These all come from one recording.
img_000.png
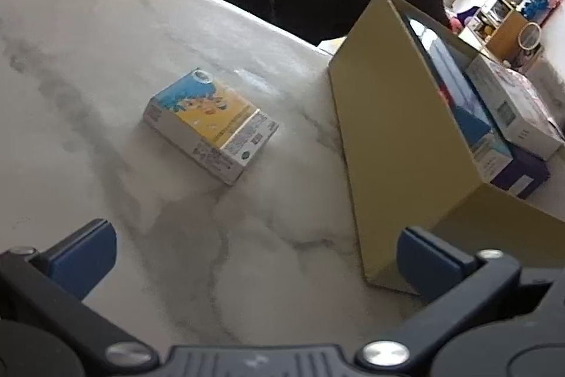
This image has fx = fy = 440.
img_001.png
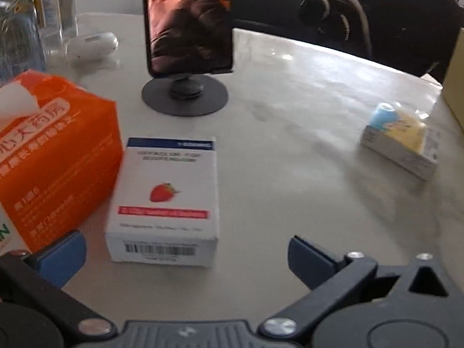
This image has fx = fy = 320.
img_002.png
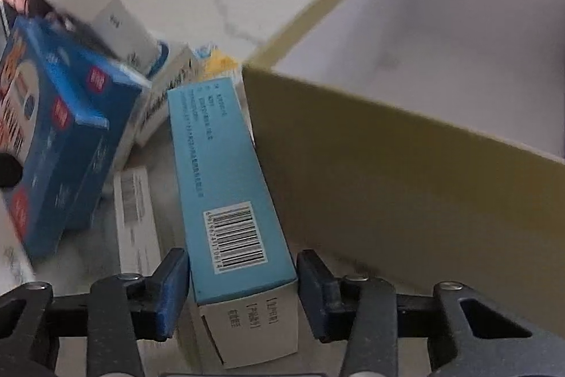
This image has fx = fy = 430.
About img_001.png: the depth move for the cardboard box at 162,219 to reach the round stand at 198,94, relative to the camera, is farther
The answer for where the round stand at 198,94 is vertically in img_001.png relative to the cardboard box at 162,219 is up.
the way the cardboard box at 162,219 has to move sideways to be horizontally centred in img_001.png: right.
